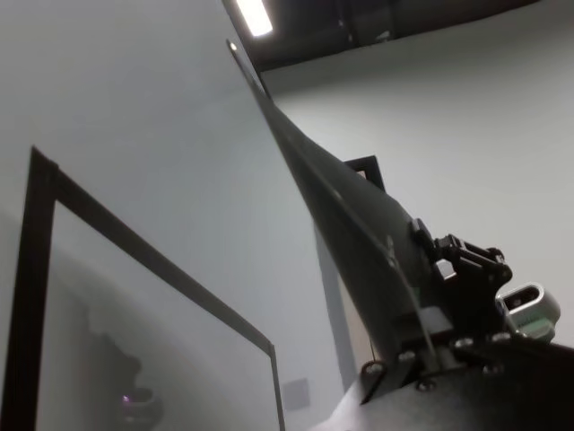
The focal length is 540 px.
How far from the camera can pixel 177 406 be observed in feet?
0.93

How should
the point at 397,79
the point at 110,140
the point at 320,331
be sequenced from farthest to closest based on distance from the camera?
1. the point at 397,79
2. the point at 320,331
3. the point at 110,140

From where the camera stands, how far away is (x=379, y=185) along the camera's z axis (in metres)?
2.12

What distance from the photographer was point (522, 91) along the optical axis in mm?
2178

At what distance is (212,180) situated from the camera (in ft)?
1.46

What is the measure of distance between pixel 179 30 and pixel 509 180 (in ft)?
5.92

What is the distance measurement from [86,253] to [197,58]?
310 mm

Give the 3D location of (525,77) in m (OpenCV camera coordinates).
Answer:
(0.934, -0.596, 2.201)

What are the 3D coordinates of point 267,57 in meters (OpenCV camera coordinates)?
(-0.123, -0.788, 2.552)

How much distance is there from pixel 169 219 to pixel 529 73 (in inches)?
87.39

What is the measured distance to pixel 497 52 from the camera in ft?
7.53

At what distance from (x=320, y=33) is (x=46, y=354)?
2.46m

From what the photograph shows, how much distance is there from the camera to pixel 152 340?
274 mm

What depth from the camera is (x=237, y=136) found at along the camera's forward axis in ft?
1.90

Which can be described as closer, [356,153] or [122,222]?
[122,222]

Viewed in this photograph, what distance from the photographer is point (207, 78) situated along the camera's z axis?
51.8 cm

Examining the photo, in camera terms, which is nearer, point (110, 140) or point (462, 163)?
point (110, 140)

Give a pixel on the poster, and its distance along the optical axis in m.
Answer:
(161, 323), 0.290 m
